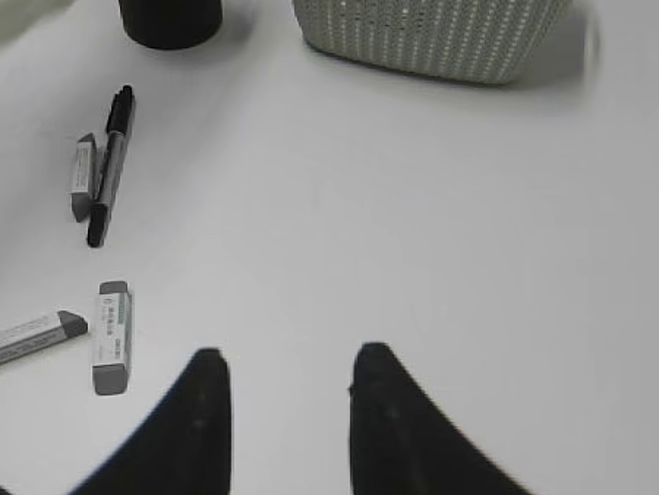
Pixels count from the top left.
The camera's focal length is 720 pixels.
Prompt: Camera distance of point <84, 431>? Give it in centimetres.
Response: I'd estimate 33.4 centimetres.

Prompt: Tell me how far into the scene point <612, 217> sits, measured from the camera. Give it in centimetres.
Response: 43.2 centimetres, roughly.

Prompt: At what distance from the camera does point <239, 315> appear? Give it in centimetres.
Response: 37.7 centimetres, roughly.

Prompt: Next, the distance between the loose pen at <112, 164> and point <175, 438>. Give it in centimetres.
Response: Somewhere around 37.0 centimetres.

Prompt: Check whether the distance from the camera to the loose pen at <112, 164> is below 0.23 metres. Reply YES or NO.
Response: NO

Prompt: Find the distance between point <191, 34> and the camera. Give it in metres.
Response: Somewhere near 0.510 metres.

